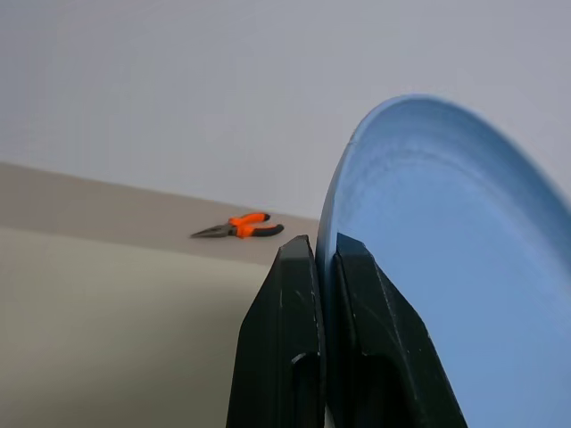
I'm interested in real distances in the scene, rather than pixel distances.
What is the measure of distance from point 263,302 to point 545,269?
0.653 feet

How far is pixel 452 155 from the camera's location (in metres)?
0.181

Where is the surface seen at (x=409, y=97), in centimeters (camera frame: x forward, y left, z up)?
(15.3, -5.4, 5.2)

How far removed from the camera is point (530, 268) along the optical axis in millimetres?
194

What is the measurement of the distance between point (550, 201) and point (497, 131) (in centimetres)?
5.3

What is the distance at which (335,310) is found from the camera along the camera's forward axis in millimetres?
74

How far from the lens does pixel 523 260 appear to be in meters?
0.194

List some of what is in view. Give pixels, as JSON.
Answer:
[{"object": "blue plate", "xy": [464, 267]}]

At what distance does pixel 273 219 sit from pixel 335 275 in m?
0.564

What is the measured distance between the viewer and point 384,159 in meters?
0.148

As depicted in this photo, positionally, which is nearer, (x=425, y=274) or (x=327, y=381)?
(x=327, y=381)

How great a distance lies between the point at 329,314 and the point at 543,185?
0.181 meters

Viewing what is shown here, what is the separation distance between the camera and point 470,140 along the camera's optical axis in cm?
18.3

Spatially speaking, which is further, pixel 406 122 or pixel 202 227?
pixel 202 227

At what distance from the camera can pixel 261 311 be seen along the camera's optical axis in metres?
0.067

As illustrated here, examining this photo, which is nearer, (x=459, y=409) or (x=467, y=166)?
(x=459, y=409)

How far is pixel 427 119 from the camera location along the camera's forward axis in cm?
16.5

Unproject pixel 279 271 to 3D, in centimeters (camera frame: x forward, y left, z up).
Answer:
(7.4, 0.1, -1.2)
